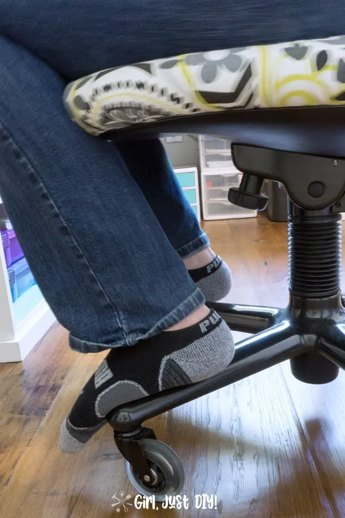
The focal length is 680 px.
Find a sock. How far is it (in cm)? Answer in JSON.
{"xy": [147, 374], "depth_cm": 84.3}
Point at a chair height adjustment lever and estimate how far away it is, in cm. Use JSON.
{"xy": [249, 193], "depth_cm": 92.2}
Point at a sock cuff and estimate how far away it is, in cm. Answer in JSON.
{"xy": [187, 333], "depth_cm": 82.9}
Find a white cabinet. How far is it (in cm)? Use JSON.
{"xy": [219, 179], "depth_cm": 299.1}
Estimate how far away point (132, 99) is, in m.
0.754
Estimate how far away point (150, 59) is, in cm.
75.6
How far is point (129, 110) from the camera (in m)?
0.762
